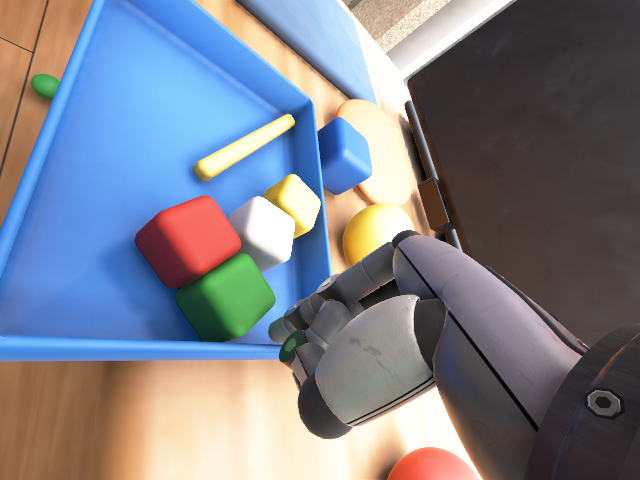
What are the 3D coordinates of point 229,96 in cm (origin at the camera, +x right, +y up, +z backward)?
(-7.2, 11.4, -24.3)

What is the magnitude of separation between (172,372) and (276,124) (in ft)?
0.647

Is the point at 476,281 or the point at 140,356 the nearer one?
the point at 476,281

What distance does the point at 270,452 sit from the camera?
6.67 inches

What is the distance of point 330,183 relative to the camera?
29.4 centimetres

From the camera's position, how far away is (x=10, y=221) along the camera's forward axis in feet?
0.314

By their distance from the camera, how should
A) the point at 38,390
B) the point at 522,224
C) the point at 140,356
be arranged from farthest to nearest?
the point at 38,390 > the point at 522,224 > the point at 140,356

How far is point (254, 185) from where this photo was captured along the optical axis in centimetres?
22.9

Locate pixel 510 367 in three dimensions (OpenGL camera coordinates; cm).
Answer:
(3.5, -2.3, -5.6)

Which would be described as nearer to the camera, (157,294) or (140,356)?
(140,356)

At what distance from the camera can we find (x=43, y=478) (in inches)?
23.92

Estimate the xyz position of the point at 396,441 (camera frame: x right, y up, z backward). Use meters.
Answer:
(0.063, -0.167, -0.254)

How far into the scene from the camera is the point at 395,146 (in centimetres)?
40.3

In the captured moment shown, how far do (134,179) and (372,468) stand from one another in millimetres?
247

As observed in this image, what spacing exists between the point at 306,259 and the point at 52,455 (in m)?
0.793

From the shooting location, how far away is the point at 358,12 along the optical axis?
1034 millimetres

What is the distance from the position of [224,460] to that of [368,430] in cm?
12.4

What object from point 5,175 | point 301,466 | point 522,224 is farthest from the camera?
point 5,175

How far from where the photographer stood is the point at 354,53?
485 millimetres

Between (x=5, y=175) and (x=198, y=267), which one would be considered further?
(x=5, y=175)

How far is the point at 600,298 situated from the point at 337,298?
35.5cm

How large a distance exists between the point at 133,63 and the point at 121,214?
0.337 ft

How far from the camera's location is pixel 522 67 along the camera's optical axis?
1.390ft
